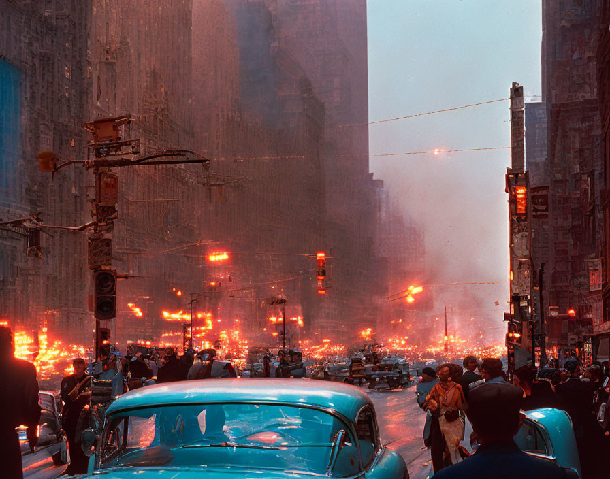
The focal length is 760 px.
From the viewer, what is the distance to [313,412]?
579cm

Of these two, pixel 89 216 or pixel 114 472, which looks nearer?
pixel 114 472

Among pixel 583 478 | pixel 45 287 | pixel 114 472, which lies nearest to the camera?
pixel 114 472

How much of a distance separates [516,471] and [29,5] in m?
69.4

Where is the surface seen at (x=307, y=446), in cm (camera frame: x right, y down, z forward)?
(2, 149, 545)

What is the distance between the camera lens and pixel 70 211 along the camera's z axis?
73625 mm

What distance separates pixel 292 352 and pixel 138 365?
49.4 ft

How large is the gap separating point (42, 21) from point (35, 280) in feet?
76.7

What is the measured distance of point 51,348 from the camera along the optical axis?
64938 mm

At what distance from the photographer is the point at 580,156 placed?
77.4 metres

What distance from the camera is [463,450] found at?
6715 mm

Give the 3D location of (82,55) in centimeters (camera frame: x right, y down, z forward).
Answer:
(-2225, -1843, 7556)

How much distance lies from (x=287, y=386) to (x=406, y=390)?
32.2 metres

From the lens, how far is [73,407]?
11266 mm

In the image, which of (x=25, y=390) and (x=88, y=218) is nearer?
(x=25, y=390)

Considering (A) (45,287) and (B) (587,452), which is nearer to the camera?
(B) (587,452)

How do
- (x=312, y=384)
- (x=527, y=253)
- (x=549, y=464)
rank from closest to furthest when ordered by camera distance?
(x=549, y=464)
(x=312, y=384)
(x=527, y=253)

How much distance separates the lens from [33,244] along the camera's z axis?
28.4 m

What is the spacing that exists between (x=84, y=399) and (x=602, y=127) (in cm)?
4956

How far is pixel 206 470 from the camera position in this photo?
16.3ft

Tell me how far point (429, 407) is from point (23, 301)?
53.8m

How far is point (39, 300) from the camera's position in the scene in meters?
64.3

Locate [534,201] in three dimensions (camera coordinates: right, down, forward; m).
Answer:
(12.09, -2.03, 39.84)
